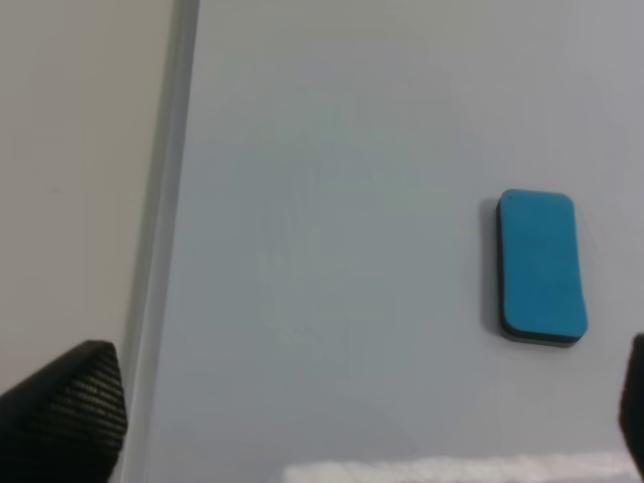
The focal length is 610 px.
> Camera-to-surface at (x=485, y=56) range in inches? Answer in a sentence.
The camera's distance to the surface at (x=485, y=56) comes out to 20.4 inches.
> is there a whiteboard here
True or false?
True.
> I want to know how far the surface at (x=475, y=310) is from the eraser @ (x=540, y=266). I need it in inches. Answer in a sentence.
The vector from the surface at (x=475, y=310) to the eraser @ (x=540, y=266) has a length of 2.0 inches.
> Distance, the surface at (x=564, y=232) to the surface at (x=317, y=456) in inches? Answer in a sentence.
A string stretched from the surface at (x=564, y=232) to the surface at (x=317, y=456) would measure 8.7 inches.
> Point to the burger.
I'd need a view that shows the burger, and this one doesn't.
